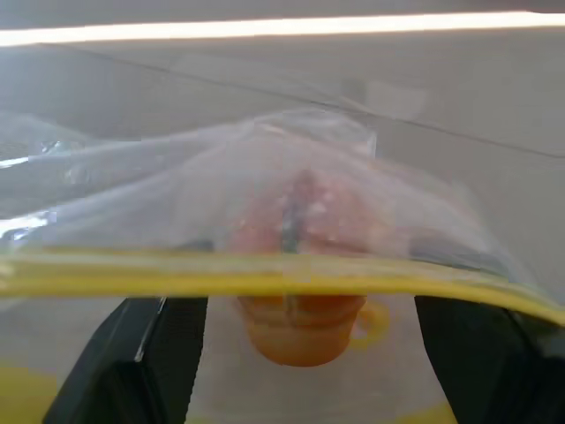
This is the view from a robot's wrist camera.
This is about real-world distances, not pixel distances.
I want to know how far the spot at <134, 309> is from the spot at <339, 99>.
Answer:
17.6 centimetres
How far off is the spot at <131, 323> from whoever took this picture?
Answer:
6.4 centimetres
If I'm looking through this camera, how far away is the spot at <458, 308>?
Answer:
7.4 centimetres
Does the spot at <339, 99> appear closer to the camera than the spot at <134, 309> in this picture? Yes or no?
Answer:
no
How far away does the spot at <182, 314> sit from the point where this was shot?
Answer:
7.3 centimetres
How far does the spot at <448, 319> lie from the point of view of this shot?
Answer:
7.7 centimetres
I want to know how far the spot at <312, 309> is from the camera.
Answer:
8.8 centimetres
